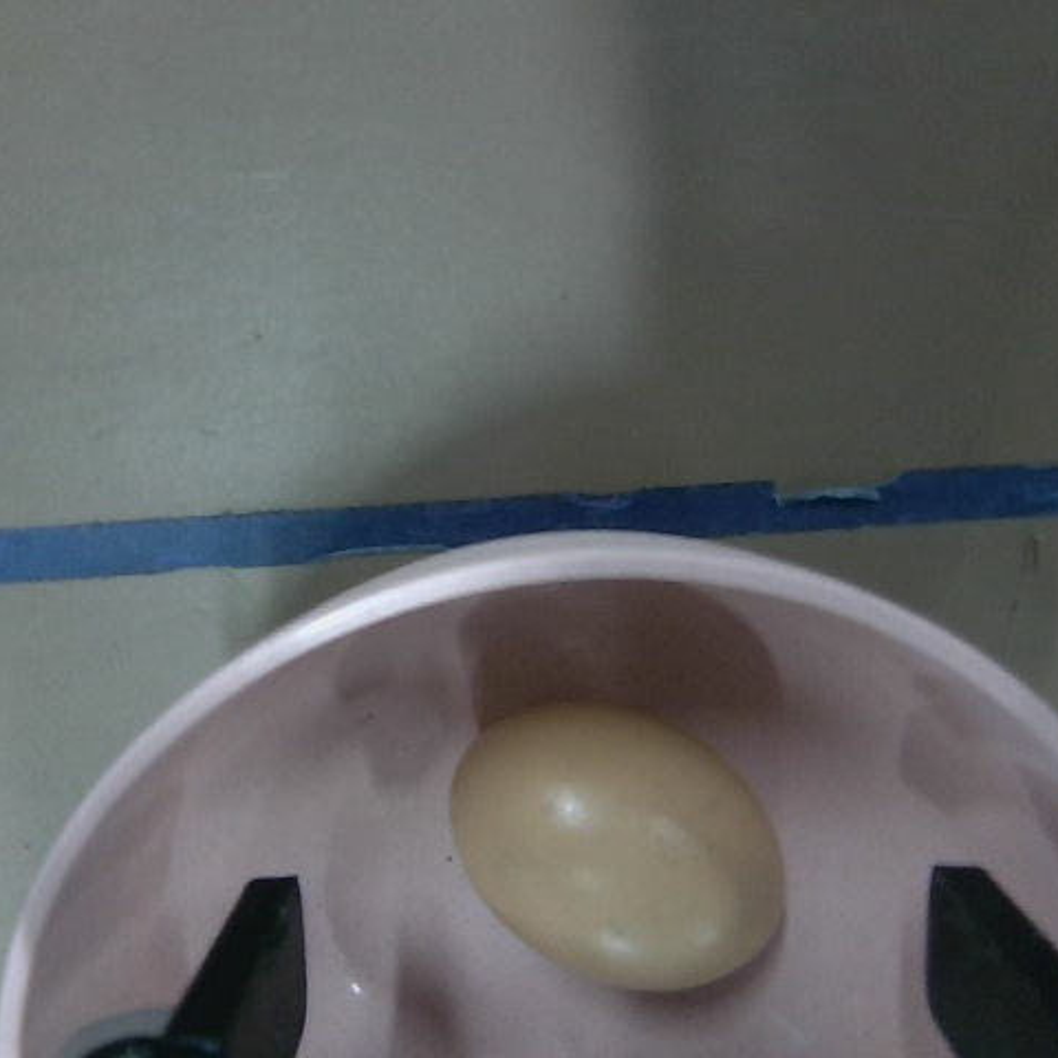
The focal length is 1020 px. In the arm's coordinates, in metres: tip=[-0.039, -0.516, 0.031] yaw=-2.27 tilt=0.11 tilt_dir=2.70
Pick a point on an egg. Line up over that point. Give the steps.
Egg: pixel (616, 845)
Where the gripper would land: (607, 899)
Error right in the image ≈ 0.001 m
Error up in the image ≈ 0.010 m
Image right, in the arm's axes = (cos(yaw), sin(yaw)) = (cos(-2.27), sin(-2.27)) = (-0.644, -0.765)
Image up, in the arm's axes = (-sin(yaw), cos(yaw)) = (0.765, -0.644)
Move = error right × image right + error up × image up = 0.001 × (-0.644, -0.765) + 0.010 × (0.765, -0.644) = (0.007, -0.007) m
New position = tip + move = (-0.039, -0.516) + (0.007, -0.007) = (-0.032, -0.523) m
Length of the move = √(0.007² + (-0.007)²) = 0.010 m
Already lined up (within 0.02 m)? 0.010 < 0.02, so yes
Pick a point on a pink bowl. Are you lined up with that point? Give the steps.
Pink bowl: pixel (854, 686)
Where the gripper would land: (607, 899)
Error right in the image ≈ 0.043 m
Error up in the image ≈ 0.028 m
Image right, in the arm's axes = (cos(yaw), sin(yaw)) = (cos(-2.27), sin(-2.27)) = (-0.644, -0.765)
Image up, in the arm's axes = (-sin(yaw), cos(yaw)) = (0.765, -0.644)
Move = error right × image right + error up × image up = 0.043 × (-0.644, -0.765) + 0.028 × (0.765, -0.644) = (-0.006, -0.051) m
New position = tip + move = (-0.039, -0.516) + (-0.006, -0.051) = (-0.045, -0.567) m
Length of the move = √((-0.006)² + (-0.051)²) = 0.051 m
Lined up (within 0.02 m)? 0.051 ≥ 0.02, so no
